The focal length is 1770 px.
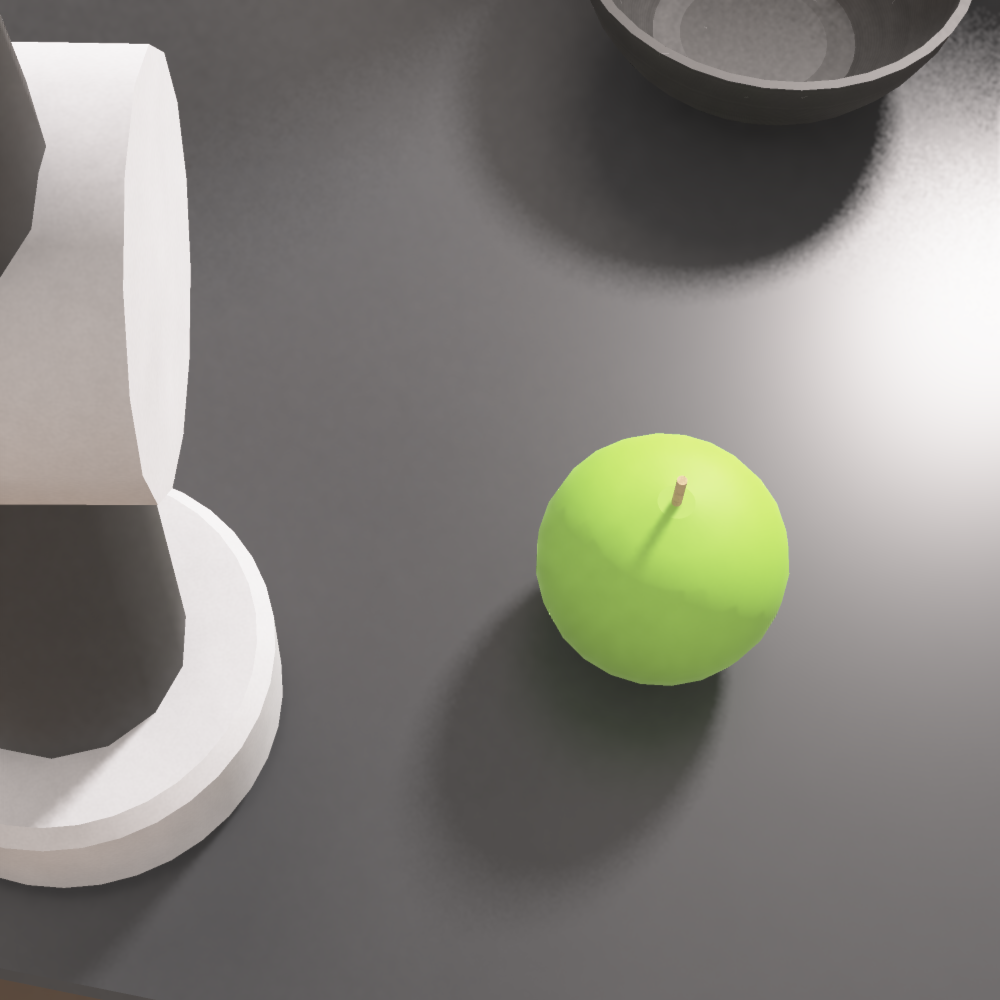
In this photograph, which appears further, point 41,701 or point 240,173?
point 240,173

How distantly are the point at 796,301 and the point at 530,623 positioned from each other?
0.131m

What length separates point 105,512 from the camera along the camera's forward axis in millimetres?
333

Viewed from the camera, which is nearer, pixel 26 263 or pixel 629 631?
pixel 26 263

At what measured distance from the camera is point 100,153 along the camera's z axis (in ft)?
0.848

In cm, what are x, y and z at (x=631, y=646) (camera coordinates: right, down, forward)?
(3.1, 3.5, 41.9)

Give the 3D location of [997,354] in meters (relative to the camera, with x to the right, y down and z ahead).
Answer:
(0.143, -0.042, 0.510)

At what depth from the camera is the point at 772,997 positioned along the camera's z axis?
417 millimetres

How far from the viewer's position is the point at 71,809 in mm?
396

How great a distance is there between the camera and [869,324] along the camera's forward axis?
51.4 centimetres

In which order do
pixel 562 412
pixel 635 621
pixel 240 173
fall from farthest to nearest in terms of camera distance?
1. pixel 240 173
2. pixel 562 412
3. pixel 635 621

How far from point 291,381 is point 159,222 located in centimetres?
20.5

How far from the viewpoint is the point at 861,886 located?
0.431m

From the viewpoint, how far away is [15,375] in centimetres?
26.0

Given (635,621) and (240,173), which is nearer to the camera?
(635,621)

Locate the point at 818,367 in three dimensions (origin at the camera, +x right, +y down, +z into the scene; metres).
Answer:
(0.091, -0.038, 0.506)

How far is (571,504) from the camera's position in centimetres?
42.5

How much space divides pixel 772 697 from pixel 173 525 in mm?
158

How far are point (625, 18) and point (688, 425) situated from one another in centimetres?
11.9

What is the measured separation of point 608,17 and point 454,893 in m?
0.253

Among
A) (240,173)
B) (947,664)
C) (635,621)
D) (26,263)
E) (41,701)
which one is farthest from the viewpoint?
(240,173)

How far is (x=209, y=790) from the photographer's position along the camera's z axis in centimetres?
40.7

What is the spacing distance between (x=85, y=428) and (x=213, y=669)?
0.156 metres
